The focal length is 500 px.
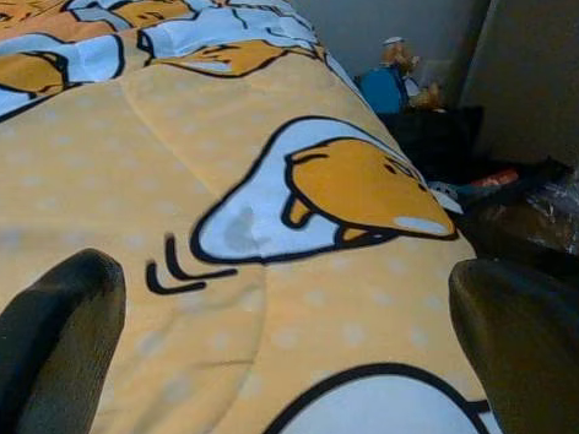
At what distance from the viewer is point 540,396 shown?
7.8 centimetres

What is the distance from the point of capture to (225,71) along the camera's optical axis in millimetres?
393

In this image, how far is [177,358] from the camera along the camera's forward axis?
18.8cm

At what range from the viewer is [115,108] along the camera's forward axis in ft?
1.08

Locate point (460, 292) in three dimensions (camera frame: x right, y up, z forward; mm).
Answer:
(35, -15, 104)

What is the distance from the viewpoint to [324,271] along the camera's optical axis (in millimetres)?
230

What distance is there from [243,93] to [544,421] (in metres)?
0.32

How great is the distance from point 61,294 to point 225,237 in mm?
167

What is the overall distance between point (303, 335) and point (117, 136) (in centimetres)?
17.8

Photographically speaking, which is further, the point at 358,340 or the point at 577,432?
the point at 358,340

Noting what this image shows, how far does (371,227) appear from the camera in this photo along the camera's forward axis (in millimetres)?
261

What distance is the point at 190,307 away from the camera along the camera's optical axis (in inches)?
8.14

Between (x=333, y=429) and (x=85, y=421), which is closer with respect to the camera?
(x=85, y=421)

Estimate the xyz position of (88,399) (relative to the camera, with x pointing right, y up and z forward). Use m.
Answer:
(-0.034, -0.031, 0.082)

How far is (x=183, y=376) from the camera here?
0.598 feet

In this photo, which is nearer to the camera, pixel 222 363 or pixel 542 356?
pixel 542 356

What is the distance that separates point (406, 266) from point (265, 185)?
0.09 m

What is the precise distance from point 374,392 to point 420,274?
0.236 feet

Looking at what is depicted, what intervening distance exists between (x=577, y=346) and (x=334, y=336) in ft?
0.45

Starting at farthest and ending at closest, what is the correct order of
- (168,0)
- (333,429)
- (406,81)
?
(406,81)
(168,0)
(333,429)

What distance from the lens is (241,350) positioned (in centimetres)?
19.4

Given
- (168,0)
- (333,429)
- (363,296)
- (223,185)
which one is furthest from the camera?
(168,0)

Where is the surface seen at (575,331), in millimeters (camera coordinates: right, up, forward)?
(40, -16, 72)
